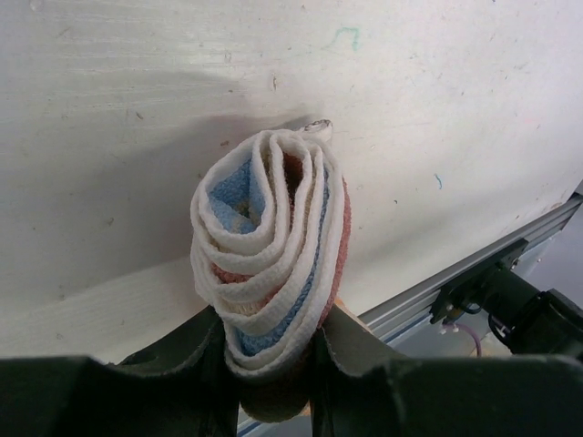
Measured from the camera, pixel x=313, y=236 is 0.10 m away.
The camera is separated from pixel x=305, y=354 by 0.09 m.
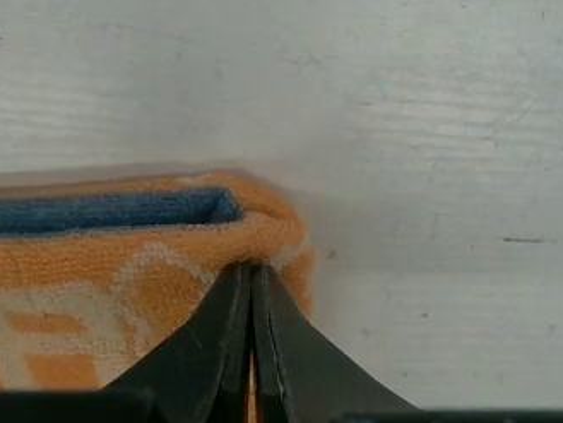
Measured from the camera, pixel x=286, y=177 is 0.16 m away.
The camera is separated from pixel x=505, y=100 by 0.15 m.
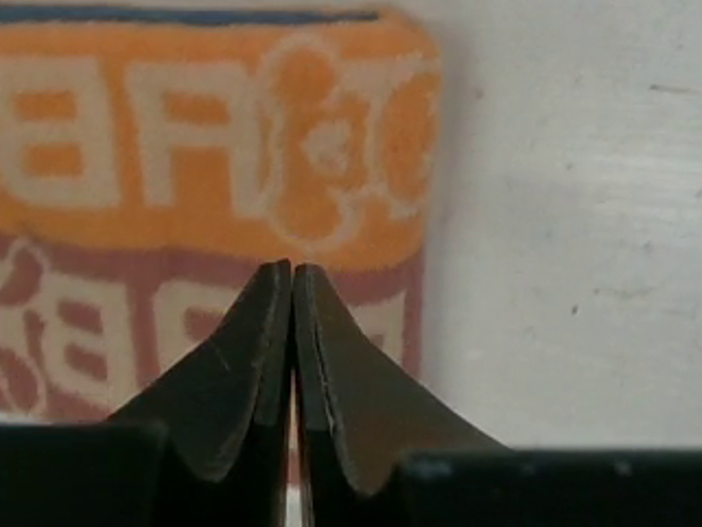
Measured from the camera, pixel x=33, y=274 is 0.25 m away.
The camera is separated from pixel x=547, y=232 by 0.24 m.
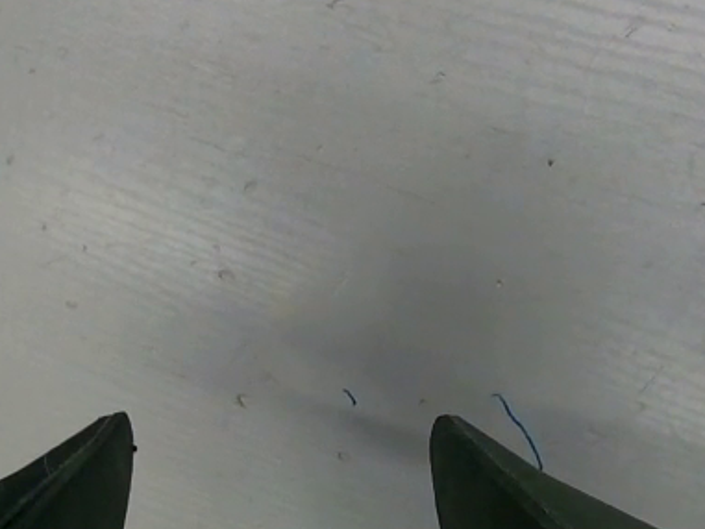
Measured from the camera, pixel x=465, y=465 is 0.12 m away.
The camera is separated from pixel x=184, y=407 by 0.20 m.
